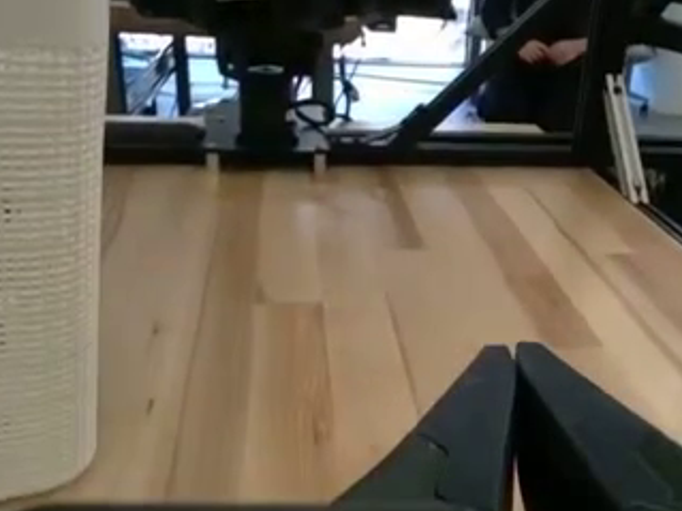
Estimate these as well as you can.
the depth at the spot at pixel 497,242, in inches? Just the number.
22.7
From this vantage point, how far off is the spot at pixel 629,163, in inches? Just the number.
27.1
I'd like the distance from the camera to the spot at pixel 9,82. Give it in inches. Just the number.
9.4
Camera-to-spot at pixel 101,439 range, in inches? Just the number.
14.1
